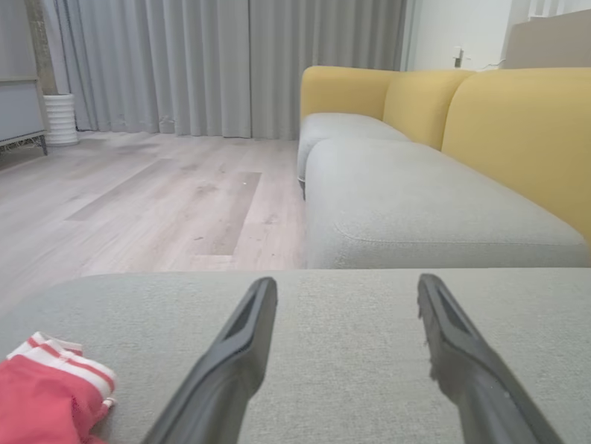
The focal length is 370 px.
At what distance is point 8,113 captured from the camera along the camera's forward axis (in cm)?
236.1

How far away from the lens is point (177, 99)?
367.2 cm

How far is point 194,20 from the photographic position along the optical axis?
11.346 ft

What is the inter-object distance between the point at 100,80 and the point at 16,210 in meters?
2.340

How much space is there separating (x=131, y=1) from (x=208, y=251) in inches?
119.55

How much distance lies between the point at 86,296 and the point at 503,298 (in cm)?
46.6

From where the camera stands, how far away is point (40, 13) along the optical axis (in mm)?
2880

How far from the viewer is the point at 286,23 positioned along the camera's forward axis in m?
3.461

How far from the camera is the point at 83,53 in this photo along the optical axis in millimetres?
3546

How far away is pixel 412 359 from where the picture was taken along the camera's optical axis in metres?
0.290

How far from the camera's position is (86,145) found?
3.087m

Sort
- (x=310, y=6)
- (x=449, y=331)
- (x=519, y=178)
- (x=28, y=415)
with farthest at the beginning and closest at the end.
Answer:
(x=310, y=6) → (x=519, y=178) → (x=28, y=415) → (x=449, y=331)

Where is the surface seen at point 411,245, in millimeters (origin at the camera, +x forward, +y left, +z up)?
(652, -214, -42)

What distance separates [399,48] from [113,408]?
12.717ft

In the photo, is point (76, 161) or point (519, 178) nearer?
point (519, 178)

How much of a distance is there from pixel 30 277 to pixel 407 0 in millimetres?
3599

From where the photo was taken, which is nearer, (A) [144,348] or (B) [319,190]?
(A) [144,348]

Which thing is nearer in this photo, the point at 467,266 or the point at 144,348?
the point at 144,348

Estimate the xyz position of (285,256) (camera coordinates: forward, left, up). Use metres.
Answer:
(1.329, 0.035, -0.125)

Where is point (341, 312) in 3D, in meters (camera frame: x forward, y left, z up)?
(0.361, -0.047, -0.092)

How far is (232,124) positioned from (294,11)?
3.792 feet

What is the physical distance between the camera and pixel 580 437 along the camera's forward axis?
21.0cm

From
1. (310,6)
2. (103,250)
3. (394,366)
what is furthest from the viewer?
(310,6)
